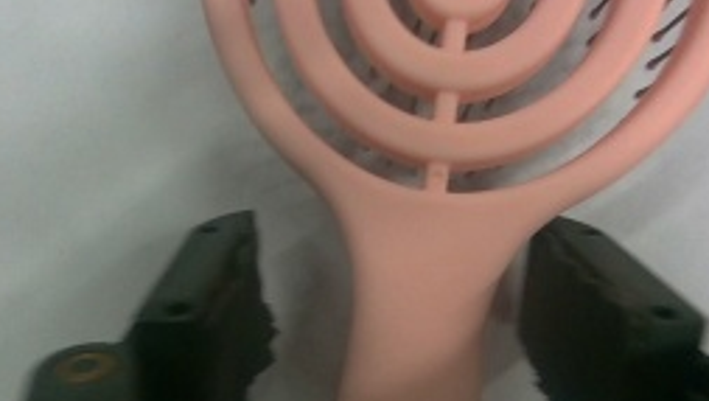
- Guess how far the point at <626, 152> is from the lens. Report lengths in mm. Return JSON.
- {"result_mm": 84}
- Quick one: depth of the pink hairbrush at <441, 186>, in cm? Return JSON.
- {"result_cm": 8.9}
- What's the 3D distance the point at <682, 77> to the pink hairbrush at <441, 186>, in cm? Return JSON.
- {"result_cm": 3.4}
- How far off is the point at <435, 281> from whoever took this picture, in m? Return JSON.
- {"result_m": 0.088}
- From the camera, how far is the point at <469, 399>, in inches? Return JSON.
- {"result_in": 3.4}
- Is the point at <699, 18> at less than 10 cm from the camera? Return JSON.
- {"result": true}
